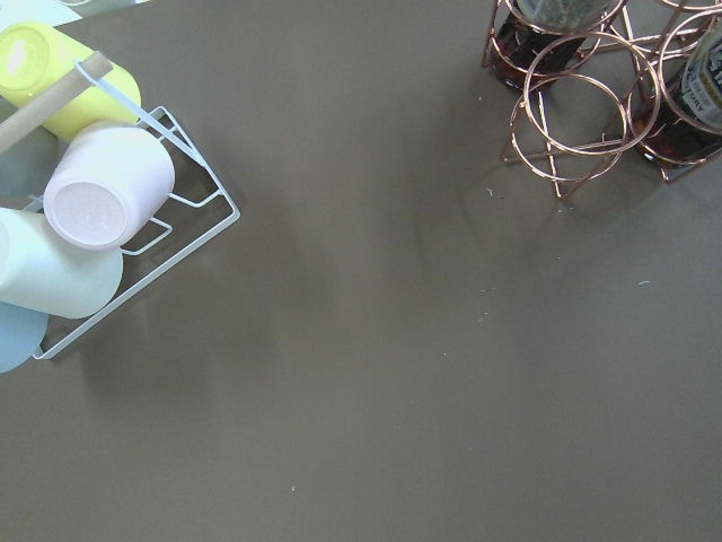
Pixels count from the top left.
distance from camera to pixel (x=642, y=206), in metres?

0.442 metres.

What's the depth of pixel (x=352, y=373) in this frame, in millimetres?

452 millimetres.

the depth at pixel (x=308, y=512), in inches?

17.4 inches.

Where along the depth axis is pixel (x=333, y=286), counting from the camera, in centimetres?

46.4 centimetres.

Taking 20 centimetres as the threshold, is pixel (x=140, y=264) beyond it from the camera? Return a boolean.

True

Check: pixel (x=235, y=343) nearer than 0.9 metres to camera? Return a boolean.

True

